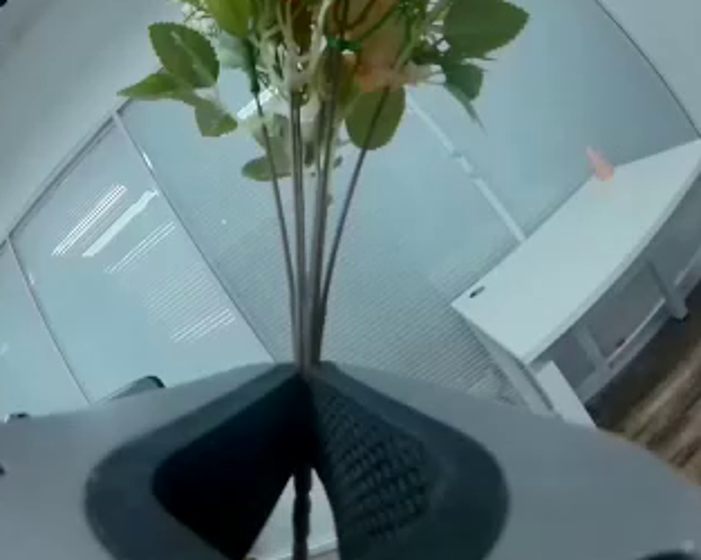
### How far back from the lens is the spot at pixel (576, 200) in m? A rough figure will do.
1.2m.

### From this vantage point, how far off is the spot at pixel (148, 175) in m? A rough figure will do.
About 1.3m.

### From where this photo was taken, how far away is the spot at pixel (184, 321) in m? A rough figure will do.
About 1.4m.

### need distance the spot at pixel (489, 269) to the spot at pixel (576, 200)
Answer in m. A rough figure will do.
Roughly 0.4m.

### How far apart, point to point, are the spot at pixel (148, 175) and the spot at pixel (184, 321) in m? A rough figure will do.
Roughly 0.7m in a straight line.

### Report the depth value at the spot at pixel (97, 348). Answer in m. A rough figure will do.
I'd say 1.4m.

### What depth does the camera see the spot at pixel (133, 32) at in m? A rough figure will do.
Roughly 1.2m from the viewpoint.

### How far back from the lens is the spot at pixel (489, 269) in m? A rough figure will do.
1.3m.

